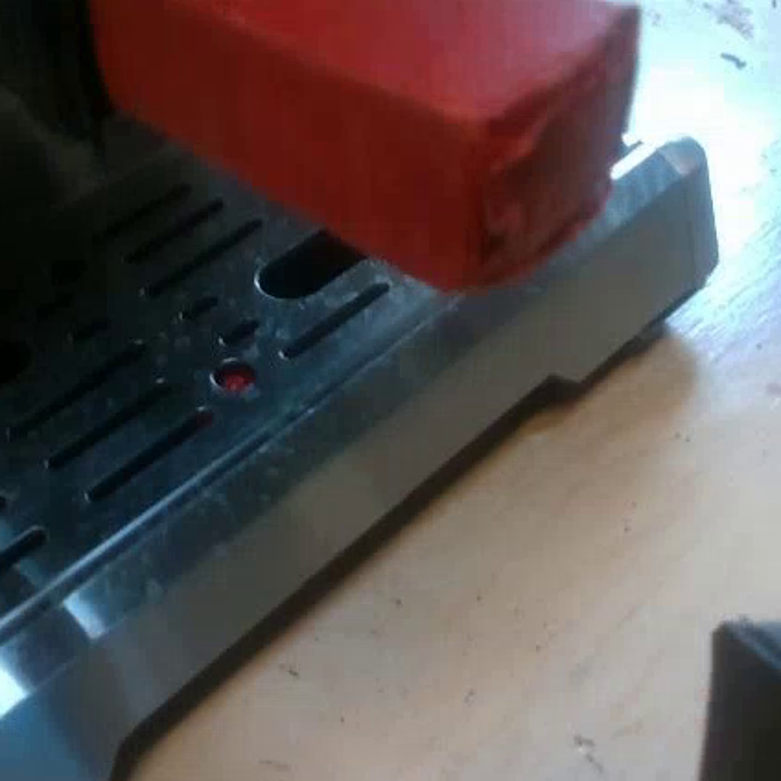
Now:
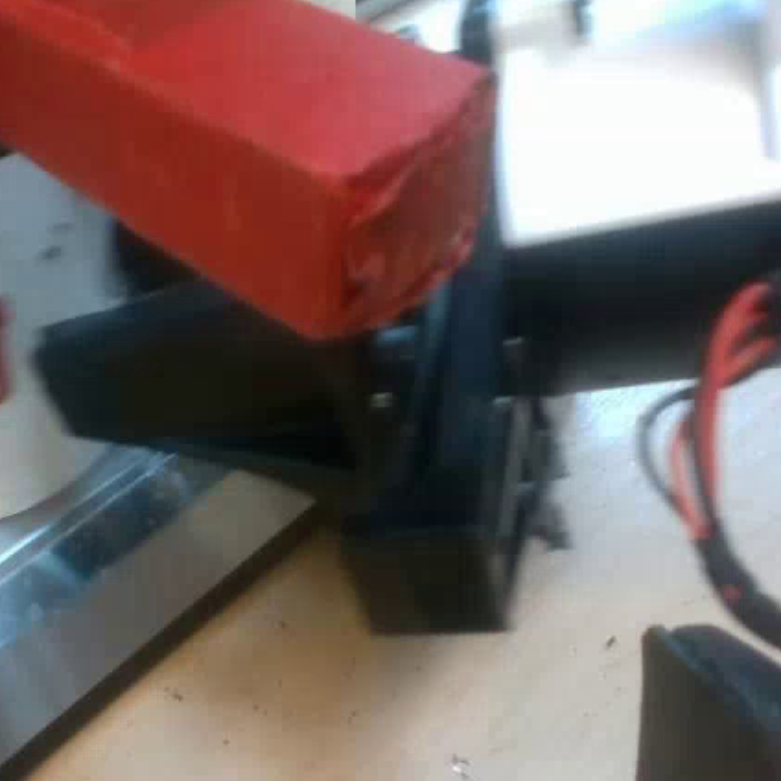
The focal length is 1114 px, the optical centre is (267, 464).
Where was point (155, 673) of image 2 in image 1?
[271, 649]
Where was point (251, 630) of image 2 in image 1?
[367, 607]
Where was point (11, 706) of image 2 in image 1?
[132, 680]
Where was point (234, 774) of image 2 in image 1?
[353, 751]
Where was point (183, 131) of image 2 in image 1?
[309, 82]
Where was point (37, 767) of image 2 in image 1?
[157, 741]
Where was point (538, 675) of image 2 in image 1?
[668, 654]
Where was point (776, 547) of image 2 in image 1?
out of view
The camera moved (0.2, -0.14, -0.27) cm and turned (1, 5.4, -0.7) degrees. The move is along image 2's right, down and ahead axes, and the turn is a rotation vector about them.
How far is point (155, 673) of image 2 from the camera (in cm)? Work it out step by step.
Match in image 1: (271, 649)
Lens distortion: small
Corrected for the turn = (271, 649) rotated by (-1, -5.4, 0.7) degrees = (163, 669)
Parallax in x = 163 - 155 = 8 px, too small to triangulate
Depth ~ 27.1 cm
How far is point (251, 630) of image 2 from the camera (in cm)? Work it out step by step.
Match in image 1: (367, 607)
Lens distortion: small
Corrected for the turn = (367, 607) rotated by (-1, -5.4, 0.7) degrees = (260, 627)
Parallax in x = 260 - 251 = 9 px, too small to triangulate
Depth ~ 27.8 cm
